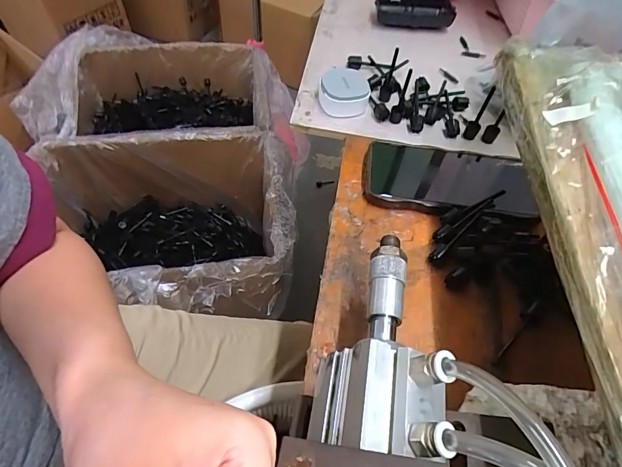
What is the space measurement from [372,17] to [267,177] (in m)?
0.327

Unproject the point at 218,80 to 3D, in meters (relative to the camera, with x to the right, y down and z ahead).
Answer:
(-0.240, -0.399, 1.032)

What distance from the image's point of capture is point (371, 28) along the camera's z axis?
21.52 inches

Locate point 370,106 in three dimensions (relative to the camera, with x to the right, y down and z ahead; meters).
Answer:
(0.068, -0.146, 0.455)

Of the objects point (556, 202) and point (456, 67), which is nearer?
point (556, 202)

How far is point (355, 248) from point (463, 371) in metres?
0.177

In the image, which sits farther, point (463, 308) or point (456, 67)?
point (456, 67)

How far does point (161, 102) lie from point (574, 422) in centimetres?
102.4

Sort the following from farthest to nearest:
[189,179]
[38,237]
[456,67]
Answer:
[189,179] → [456,67] → [38,237]

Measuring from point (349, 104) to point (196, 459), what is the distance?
14.85 inches

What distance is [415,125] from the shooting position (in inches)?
16.88

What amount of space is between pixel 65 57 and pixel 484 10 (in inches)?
31.04

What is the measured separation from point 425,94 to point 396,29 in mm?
147

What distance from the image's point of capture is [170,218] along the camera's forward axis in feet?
2.897

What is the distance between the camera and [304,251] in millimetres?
1099

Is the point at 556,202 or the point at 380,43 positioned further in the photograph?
the point at 380,43

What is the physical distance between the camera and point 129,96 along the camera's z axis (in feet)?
3.405

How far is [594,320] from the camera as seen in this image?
169mm

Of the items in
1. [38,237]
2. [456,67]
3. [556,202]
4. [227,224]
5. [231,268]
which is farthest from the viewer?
[227,224]

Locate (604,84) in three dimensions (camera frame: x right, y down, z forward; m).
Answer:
(0.179, -0.091, 0.241)

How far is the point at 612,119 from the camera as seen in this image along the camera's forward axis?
22.1 centimetres

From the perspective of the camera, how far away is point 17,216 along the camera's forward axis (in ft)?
0.822

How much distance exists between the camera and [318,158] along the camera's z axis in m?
1.393
